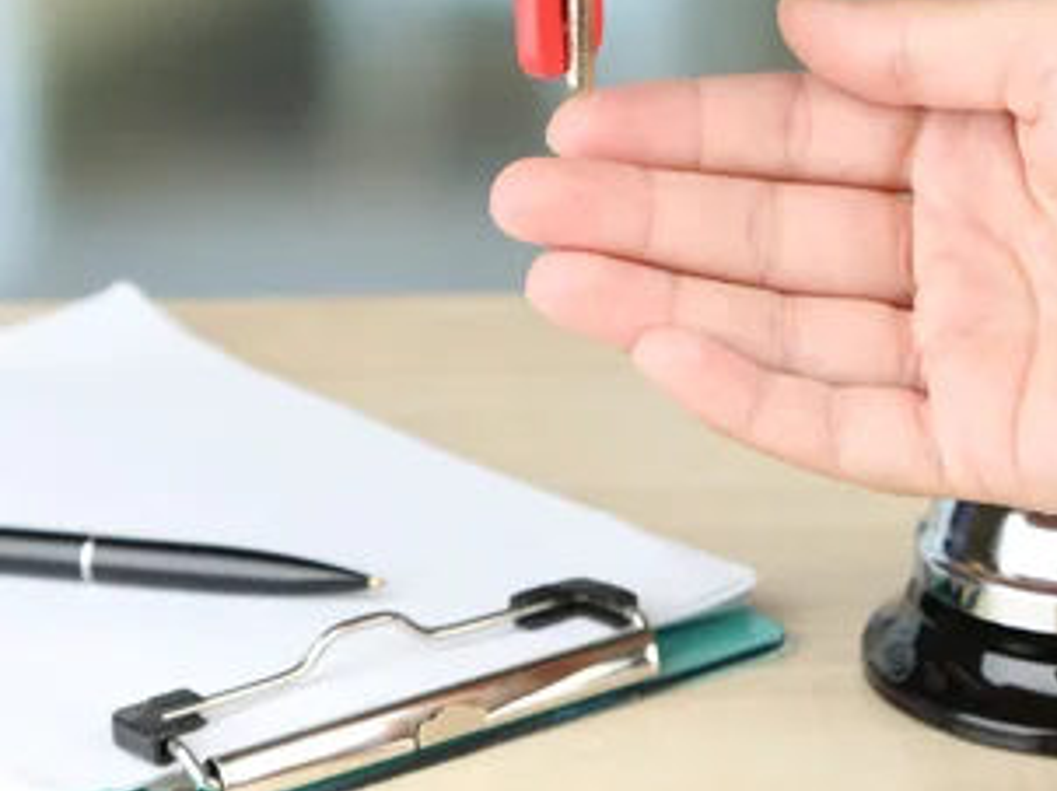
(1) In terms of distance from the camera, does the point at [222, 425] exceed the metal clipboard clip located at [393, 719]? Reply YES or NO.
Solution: YES
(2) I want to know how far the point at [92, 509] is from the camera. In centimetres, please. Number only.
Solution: 90.0
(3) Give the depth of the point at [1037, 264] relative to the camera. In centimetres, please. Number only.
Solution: 86.3
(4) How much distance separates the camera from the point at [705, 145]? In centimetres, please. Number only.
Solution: 88.5
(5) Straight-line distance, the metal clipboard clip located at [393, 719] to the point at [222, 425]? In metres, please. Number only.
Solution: 0.171
